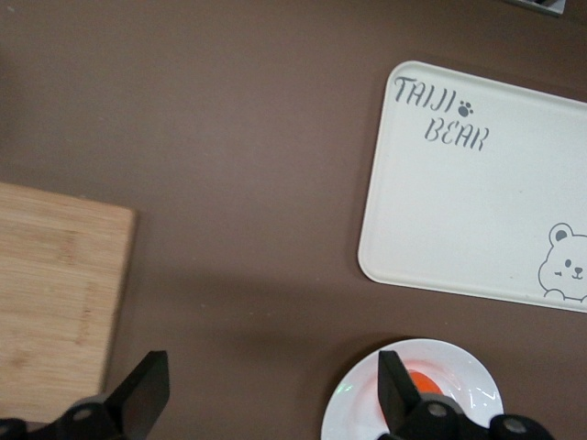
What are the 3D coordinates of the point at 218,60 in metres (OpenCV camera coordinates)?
(-0.087, -0.183, 0.398)

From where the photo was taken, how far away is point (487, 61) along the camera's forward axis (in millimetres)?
440

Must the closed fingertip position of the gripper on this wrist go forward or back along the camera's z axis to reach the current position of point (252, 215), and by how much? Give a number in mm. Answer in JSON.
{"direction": "forward", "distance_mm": 243}

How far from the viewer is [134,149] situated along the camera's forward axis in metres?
0.388

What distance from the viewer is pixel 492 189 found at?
1.452 ft

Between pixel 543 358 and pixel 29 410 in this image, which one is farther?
pixel 543 358

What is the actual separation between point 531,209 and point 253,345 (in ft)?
1.269

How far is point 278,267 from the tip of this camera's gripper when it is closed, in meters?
0.249

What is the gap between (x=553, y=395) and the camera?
1.524ft

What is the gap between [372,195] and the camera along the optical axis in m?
0.422

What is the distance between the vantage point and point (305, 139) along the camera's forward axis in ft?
1.355

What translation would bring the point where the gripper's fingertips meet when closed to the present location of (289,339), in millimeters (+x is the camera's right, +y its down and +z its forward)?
(2, 74, 252)

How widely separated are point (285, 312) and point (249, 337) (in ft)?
0.168

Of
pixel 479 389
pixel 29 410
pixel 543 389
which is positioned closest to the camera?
pixel 29 410

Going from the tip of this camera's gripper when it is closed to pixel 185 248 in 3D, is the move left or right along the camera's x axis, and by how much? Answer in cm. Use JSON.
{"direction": "left", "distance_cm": 11.4}

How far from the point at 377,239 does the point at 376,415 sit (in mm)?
213

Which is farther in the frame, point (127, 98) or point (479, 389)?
point (479, 389)

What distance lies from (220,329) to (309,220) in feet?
0.530

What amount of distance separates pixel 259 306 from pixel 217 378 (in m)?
0.094

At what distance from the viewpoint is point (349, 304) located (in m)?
0.425

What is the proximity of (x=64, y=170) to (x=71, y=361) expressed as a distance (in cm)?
20.3

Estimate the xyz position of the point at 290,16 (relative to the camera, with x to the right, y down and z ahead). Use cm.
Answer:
(-0.7, -23.9, 40.7)

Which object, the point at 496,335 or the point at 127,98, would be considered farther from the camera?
the point at 496,335

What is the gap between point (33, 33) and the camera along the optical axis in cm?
37.2

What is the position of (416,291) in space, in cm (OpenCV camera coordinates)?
(14.8, 8.3, 43.5)

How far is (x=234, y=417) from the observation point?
0.410 m

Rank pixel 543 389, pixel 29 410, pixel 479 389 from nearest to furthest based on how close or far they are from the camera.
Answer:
pixel 29 410 → pixel 479 389 → pixel 543 389
